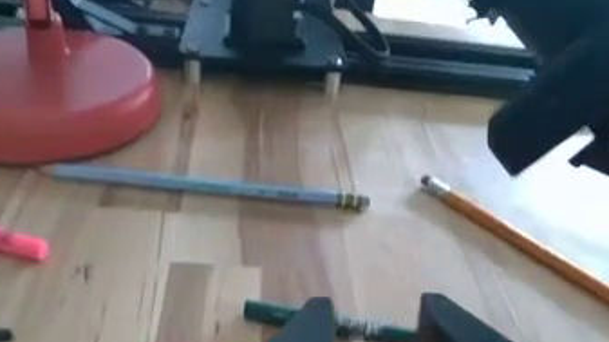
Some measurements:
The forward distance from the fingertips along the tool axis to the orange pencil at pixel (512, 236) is 212 mm.
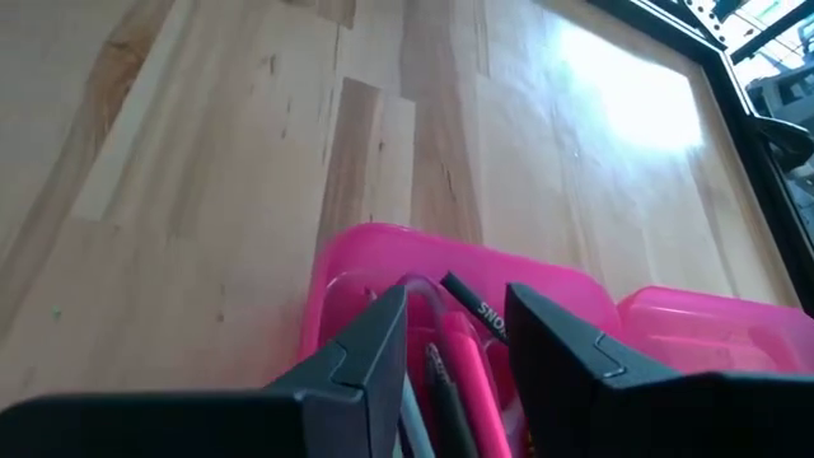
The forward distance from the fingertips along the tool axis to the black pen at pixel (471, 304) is 54 mm.
